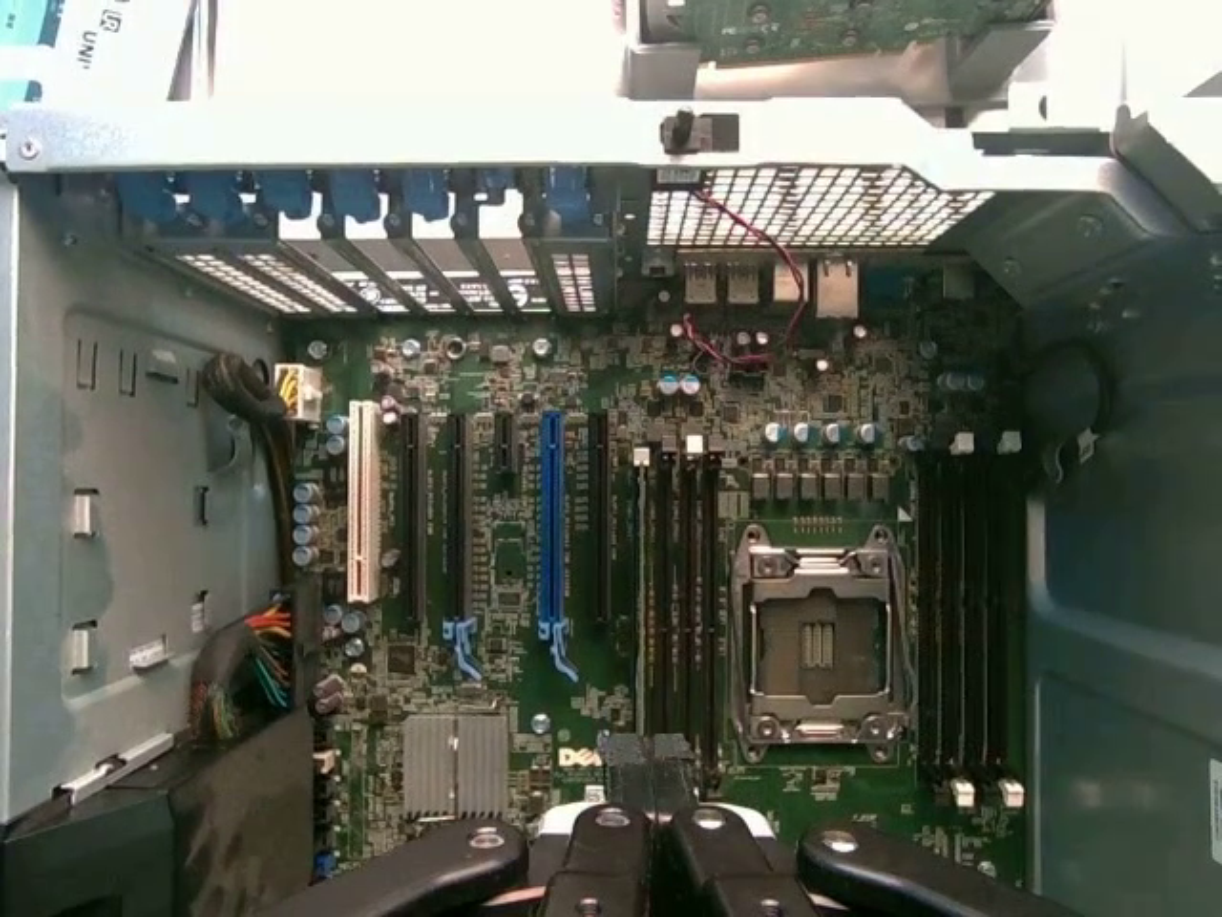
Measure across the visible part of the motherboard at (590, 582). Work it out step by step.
True size ≈ 29.8 cm
Edge pixels: (324, 585), (1003, 578)
Size in the image = √((1003 - 324)² + (585 - 578)²) = 679 px
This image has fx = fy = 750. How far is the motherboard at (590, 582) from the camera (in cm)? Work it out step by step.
Depth = focal length · true size / size in the image = 750 · 29.8 / 679 = 32.9 cm
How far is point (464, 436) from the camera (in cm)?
32.3
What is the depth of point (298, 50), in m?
0.354
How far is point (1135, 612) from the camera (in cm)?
26.2
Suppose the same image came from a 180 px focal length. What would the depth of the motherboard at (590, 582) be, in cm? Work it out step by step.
Depth = focal length · true size / size in the image = 180 · 29.8 / 679 = 7.9 cm
